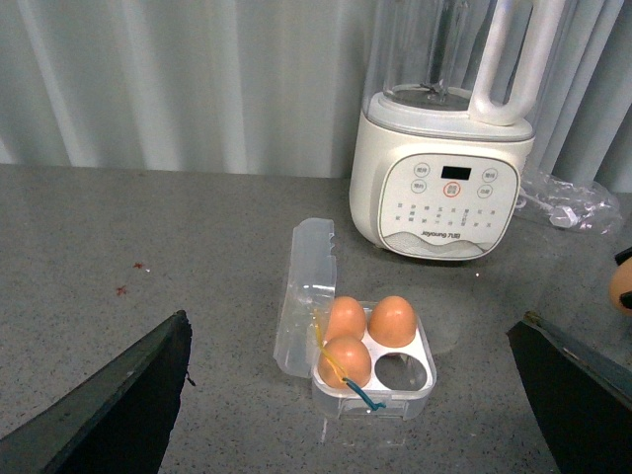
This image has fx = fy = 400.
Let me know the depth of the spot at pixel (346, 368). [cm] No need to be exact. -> The estimated depth of the spot at pixel (346, 368) from the camera is 29 centimeters.
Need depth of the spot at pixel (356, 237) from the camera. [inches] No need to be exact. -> The distance between the lens and the spot at pixel (356, 237) is 22 inches.
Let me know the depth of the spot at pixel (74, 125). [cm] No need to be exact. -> The spot at pixel (74, 125) sits 70 centimeters from the camera.
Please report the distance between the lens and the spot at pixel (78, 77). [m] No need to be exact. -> The spot at pixel (78, 77) has a depth from the camera of 0.65 meters.
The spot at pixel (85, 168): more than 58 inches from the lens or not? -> No
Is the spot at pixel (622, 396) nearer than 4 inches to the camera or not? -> Yes
